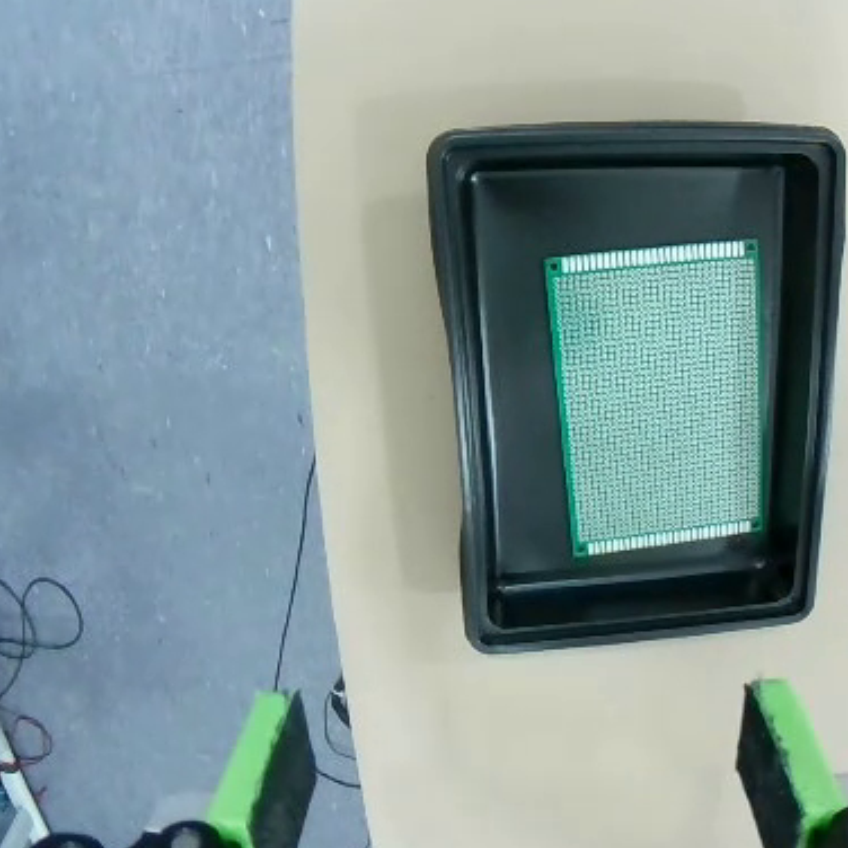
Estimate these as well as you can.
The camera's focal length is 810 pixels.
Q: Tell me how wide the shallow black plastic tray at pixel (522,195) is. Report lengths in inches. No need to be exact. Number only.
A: 5
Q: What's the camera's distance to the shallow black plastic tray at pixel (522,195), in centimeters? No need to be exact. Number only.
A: 27
